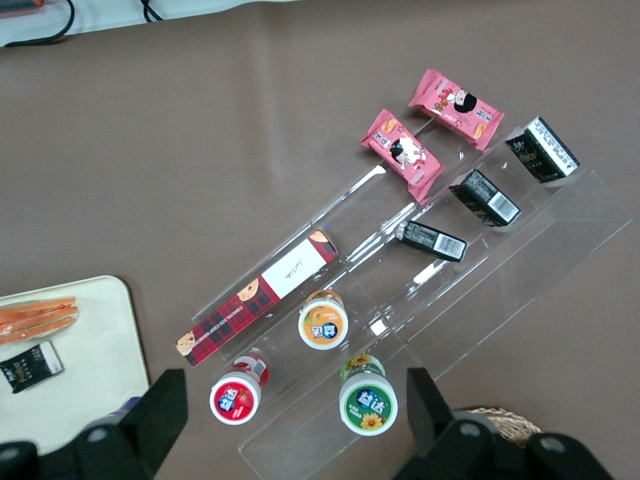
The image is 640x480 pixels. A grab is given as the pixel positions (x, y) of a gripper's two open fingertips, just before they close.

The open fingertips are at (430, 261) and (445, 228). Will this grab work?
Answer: Yes

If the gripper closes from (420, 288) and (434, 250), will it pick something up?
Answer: No

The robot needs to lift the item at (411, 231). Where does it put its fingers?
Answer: [[419, 259], [434, 221]]

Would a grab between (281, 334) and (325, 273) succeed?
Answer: No

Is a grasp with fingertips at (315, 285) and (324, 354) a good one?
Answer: No

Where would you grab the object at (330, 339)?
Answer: [[295, 338], [357, 306]]

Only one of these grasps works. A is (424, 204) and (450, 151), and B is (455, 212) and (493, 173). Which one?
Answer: B

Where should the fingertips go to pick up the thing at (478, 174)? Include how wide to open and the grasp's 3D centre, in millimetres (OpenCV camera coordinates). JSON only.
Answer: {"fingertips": [[465, 168], [500, 233]], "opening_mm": 90, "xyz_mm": [194, -49, 470]}

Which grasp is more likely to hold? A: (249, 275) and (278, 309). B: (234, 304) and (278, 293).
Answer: A

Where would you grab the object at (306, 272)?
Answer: [[246, 276], [275, 313]]

